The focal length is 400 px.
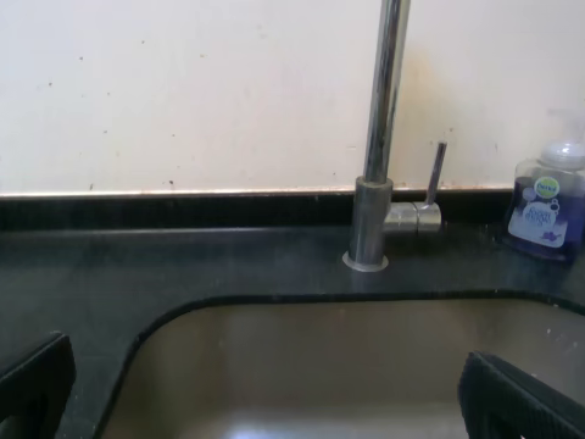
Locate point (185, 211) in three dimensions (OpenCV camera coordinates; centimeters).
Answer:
(-15.3, -1.1, 56.2)

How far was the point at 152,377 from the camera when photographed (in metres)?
0.35

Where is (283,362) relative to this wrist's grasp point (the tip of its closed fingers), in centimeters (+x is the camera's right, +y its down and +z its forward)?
(-0.4, 11.9, 31.6)

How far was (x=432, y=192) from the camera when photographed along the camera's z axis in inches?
19.98

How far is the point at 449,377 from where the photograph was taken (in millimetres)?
411

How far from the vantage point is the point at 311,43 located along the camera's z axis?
20.13 inches

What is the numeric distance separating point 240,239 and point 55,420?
45.8 centimetres

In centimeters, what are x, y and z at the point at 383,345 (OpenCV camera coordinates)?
(9.8, 13.7, 43.6)

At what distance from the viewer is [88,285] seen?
1.408 ft

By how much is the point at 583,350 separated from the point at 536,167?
0.24m

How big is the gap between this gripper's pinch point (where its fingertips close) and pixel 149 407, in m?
0.29

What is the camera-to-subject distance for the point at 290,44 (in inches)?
20.05

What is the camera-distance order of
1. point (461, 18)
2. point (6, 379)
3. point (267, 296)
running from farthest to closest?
point (461, 18)
point (267, 296)
point (6, 379)

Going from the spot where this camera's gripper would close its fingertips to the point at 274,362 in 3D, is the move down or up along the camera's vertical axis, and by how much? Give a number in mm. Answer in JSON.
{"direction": "down", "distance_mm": 119}

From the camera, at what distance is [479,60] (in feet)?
1.79

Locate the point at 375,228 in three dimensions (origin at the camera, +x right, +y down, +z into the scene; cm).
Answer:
(9.8, 1.1, 47.8)

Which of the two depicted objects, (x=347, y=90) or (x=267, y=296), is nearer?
(x=267, y=296)

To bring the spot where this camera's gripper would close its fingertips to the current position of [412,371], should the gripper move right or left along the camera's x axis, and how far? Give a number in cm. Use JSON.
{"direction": "right", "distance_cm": 12.9}

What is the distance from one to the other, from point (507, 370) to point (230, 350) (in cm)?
36.7

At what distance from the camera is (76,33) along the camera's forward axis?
0.48m

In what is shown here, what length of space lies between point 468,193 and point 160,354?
478 mm

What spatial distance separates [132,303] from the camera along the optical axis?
408mm

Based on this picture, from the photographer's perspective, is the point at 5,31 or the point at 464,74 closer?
the point at 5,31

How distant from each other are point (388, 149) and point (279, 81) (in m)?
0.18

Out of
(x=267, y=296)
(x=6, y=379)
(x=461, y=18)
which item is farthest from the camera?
(x=461, y=18)

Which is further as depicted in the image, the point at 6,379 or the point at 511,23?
the point at 511,23

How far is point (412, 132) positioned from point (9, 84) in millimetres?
543
